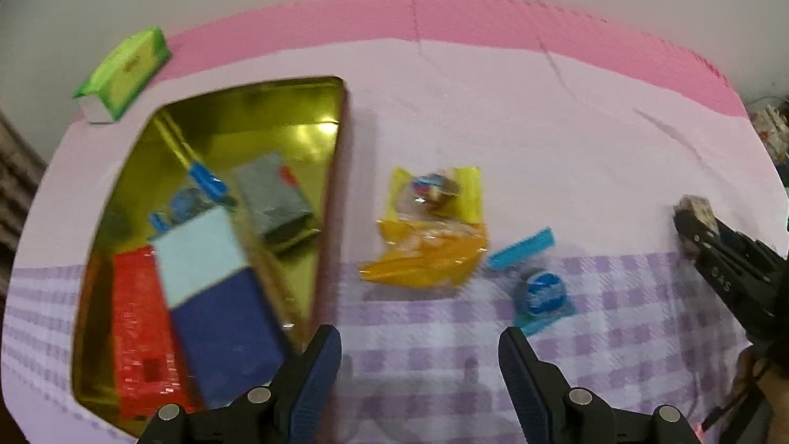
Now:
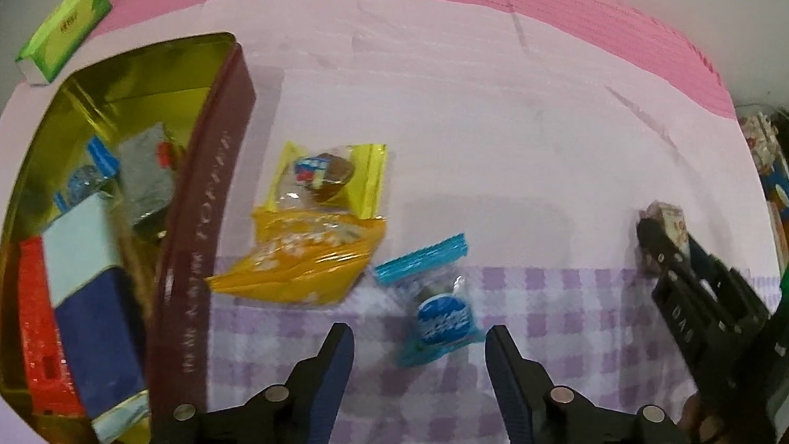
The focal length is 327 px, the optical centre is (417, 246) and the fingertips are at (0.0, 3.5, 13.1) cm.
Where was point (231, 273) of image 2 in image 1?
[382, 262]
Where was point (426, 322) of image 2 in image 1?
[534, 293]
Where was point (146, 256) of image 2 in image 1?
[272, 263]
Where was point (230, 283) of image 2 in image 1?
[381, 270]
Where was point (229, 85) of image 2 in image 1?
[345, 118]
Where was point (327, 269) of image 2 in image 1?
[456, 257]
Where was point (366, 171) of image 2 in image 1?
[468, 187]
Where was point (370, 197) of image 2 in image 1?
[474, 206]
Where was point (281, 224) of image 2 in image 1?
[409, 227]
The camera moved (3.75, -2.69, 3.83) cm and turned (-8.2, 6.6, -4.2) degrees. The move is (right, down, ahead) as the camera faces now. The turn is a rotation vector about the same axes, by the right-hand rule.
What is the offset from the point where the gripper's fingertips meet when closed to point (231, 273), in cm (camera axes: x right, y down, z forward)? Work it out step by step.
Match in image 1: (382, 262)
Lens distortion: too large to triangulate
Depth ≈ 11.5 cm
Right of the camera ≈ -7.4 cm
Down from the camera ≈ 1.1 cm
From the fingertips = (right, down, depth) − fingertips = (-7.4, 1.1, 11.5) − (0.0, 3.5, 13.1) = (-7.4, -2.4, -1.6) cm
Between the fingers? no
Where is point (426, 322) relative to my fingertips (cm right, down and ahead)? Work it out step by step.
Match in image 1: (534, 293)
Lens distortion: small
Without the rotation = (534, 293) rotated by (8.2, -6.6, 4.2) degrees = (490, 252)
Shift in y = 252 − 322 = -70 px
Pixels from centre = 252 − 246 = 6 px
Depth = (focal length × move down − pixels from centre × move ahead) / shift = (327 × (-2.69) − 6 × 3.83) / (-70) = (-879.63 − 22.98) / (-70) = -902.61 / (-70) = 12.9 cm
Right of the camera = (x − centre x) × depth / focal length = (426 − 417) × 12.9 / 327 = 0.4 cm
Down from the camera = (y − centre y) × depth / focal length = (322 − 246) × 12.9 / 327 = 3.0 cm
From the fingertips = (right, down, depth) − fingertips = (0.4, 3.0, 12.9) − (0.0, 3.5, 13.1) = (0.4, -0.5, -0.2) cm
Between the fingers? yes
